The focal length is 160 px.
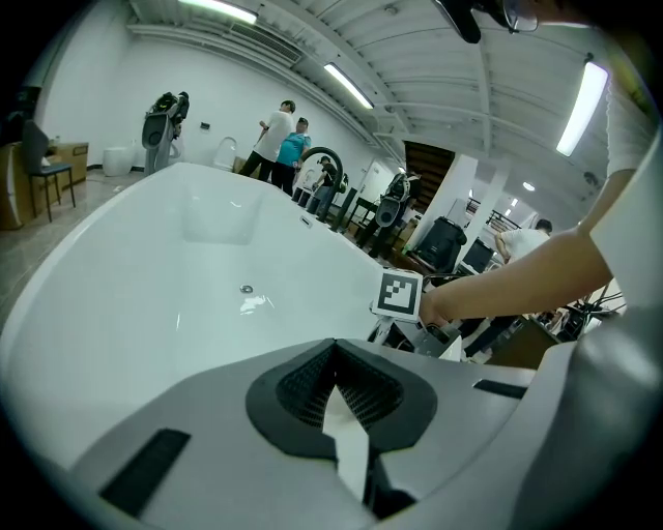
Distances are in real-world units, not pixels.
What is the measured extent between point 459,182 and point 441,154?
0.75 metres

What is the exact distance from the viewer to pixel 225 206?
2.977ft

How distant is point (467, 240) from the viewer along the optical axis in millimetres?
2081

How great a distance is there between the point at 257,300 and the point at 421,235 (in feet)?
10.22

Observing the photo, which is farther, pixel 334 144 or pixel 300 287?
pixel 334 144

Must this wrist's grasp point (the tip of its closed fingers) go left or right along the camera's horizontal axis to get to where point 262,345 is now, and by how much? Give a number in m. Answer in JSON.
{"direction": "left", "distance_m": 0.287}

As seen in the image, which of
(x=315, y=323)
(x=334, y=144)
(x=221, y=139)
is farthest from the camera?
(x=334, y=144)

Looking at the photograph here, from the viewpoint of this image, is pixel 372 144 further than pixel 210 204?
Yes

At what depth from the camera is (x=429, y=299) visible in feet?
0.72

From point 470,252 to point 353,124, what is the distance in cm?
378.4

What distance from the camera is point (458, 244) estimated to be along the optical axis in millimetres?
1820

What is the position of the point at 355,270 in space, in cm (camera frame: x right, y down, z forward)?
(7.3, 1.8, 51.8)

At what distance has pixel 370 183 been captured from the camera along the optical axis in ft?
15.23

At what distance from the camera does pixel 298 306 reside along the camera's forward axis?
2.230 feet

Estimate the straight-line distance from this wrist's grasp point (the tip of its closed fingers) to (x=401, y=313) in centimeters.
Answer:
12.6

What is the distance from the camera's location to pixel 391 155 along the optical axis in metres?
3.94

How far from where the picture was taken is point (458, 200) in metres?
3.20

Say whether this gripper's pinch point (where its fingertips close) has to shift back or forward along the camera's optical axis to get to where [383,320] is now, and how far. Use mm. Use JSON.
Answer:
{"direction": "forward", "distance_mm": 117}

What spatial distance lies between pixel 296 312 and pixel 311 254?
0.27 m

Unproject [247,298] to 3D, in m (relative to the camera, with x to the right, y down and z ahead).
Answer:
(-0.424, 0.163, 0.696)

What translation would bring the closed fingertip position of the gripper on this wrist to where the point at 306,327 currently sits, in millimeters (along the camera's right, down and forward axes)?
(-128, 216, 530)

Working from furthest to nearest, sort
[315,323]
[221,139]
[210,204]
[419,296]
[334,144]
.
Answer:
[334,144], [221,139], [210,204], [315,323], [419,296]

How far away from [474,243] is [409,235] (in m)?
1.24

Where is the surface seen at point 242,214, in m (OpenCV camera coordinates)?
(-0.656, -0.366, 1.004)

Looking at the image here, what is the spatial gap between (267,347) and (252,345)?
0.06 metres

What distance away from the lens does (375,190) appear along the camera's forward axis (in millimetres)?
4899

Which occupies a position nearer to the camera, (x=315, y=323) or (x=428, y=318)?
(x=428, y=318)
